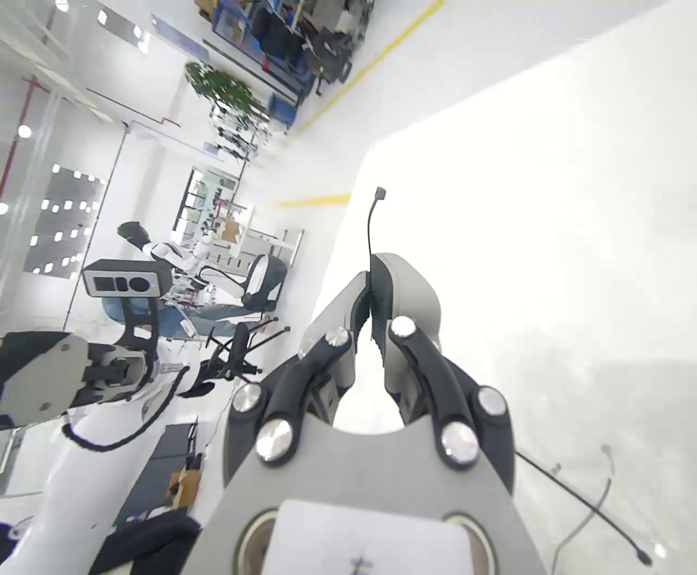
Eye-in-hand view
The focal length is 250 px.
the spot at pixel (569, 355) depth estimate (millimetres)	187
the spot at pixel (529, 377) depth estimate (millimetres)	203
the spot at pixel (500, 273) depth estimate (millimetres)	246
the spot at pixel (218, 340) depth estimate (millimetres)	2572
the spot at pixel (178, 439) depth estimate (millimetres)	3571
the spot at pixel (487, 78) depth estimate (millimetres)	1256
